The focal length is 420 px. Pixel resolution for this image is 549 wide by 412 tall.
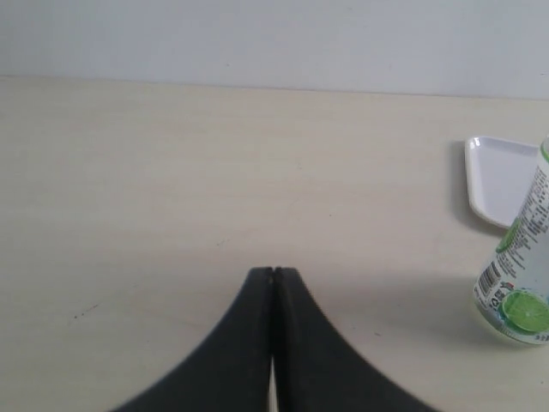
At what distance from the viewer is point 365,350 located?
30.1 centimetres

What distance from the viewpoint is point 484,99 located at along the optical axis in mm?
681

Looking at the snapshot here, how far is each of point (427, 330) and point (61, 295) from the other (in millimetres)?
278

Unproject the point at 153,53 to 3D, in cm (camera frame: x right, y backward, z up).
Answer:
(-17.9, -63.6, 19.9)

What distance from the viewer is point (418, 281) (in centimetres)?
35.6

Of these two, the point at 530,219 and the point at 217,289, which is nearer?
the point at 530,219

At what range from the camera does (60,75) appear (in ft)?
2.144

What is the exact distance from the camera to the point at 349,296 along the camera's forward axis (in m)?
0.339

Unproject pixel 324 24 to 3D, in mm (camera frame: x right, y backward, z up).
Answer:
(75, -610, 233)

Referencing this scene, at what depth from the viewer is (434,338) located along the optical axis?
1.026 feet

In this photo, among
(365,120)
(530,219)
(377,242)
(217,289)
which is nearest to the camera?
(530,219)

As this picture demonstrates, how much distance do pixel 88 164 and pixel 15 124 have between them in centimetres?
14.2

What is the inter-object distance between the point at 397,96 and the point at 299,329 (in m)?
0.643

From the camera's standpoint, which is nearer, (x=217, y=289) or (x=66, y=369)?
(x=66, y=369)

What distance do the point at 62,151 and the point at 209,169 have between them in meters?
0.171

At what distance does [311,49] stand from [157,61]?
234 mm

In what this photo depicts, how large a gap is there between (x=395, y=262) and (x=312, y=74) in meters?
0.376

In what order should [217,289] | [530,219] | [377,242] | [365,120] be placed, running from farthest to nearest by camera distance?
[365,120]
[377,242]
[217,289]
[530,219]

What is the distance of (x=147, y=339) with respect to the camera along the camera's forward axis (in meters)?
0.299

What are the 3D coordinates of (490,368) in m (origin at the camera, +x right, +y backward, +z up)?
(0.151, -0.296, -0.126)

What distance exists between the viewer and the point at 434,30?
0.618 m

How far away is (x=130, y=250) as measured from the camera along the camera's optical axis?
36.7 centimetres

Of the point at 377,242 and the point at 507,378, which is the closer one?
the point at 507,378
